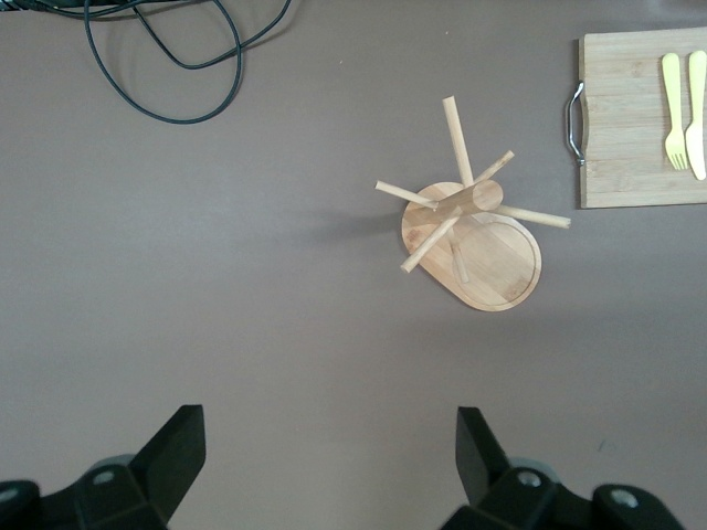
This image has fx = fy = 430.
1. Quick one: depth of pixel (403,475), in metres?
~0.649 metres.
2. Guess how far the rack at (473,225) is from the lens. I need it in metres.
~0.613 metres.
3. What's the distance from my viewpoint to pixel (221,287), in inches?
~24.9 inches.
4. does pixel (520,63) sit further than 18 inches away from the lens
Yes.
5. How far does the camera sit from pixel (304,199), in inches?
~24.5 inches.
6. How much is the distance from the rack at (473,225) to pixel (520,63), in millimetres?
~240 millimetres.
